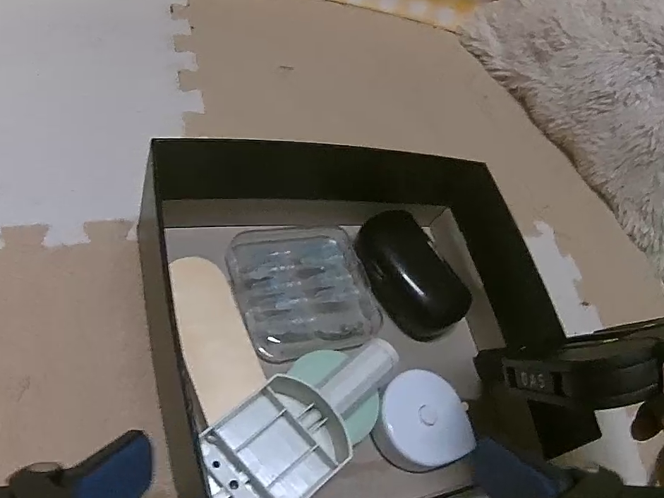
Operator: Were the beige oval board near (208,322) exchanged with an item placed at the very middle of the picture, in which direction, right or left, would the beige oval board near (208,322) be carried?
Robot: right
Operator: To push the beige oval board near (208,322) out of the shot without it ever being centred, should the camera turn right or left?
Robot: right
